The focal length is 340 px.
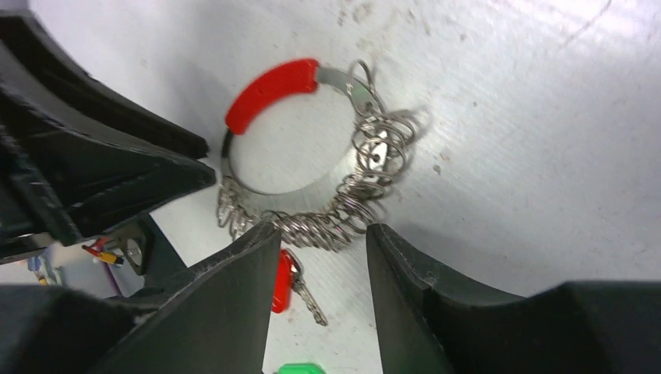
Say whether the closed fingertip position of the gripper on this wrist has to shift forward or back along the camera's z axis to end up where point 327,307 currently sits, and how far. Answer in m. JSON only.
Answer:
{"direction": "forward", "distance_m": 0.054}

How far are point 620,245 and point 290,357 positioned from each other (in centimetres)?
20.6

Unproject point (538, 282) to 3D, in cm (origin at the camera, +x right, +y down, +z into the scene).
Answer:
(8.0, 3.6, 12.7)

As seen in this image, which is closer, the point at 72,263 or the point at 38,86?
the point at 38,86

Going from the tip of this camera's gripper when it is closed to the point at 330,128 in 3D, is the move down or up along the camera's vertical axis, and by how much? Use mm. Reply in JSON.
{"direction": "up", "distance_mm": 48}

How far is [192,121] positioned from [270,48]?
0.097 meters

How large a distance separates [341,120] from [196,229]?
17.8 cm

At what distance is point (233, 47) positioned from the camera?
204 mm

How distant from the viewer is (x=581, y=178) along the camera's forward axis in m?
0.112

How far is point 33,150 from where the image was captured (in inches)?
5.94

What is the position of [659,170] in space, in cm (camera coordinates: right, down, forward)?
(9.9, -0.5, 10.0)

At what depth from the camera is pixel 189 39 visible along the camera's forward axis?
0.756 feet

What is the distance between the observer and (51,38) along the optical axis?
18.2 cm

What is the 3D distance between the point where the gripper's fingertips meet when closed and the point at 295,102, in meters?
0.073

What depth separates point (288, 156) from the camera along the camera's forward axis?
0.641 ft

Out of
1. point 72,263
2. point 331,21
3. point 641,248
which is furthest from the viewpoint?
point 72,263

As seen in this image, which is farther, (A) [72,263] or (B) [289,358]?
(A) [72,263]

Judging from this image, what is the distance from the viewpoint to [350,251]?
0.598 feet

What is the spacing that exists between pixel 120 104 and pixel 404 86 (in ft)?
0.543

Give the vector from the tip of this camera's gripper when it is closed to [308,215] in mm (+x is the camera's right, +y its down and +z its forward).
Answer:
(-8, -1, 47)

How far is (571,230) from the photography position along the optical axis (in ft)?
0.384

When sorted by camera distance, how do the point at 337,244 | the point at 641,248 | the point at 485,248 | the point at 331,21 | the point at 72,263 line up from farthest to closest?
the point at 72,263 > the point at 337,244 > the point at 331,21 > the point at 485,248 > the point at 641,248

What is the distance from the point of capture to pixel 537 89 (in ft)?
0.375

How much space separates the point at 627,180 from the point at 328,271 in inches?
5.52

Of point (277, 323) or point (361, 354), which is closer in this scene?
point (361, 354)

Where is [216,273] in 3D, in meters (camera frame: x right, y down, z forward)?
(-0.028, 0.022, 0.086)

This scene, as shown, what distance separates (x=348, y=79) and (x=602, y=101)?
0.097 metres
